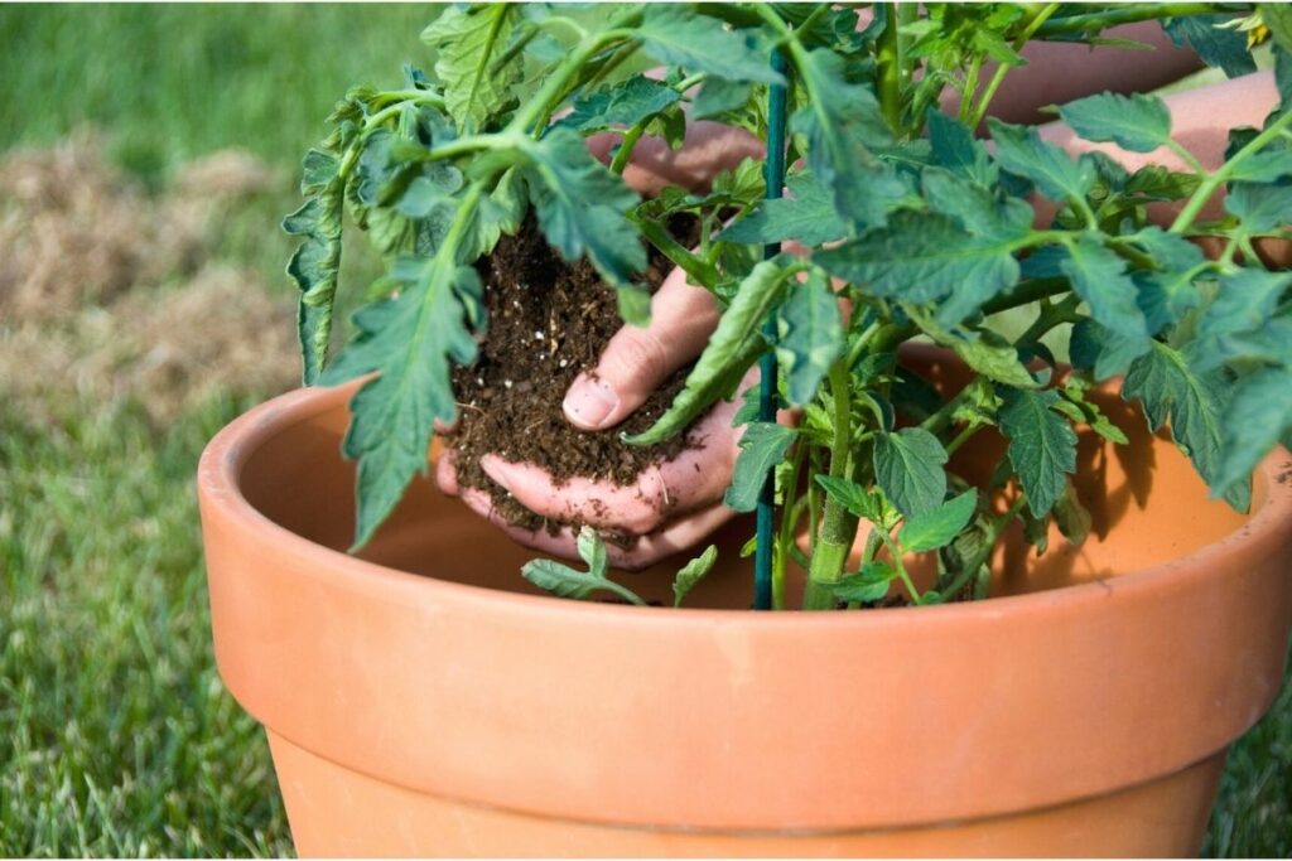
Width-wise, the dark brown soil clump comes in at 9 cm.
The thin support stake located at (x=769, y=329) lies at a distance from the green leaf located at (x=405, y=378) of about 16 cm.
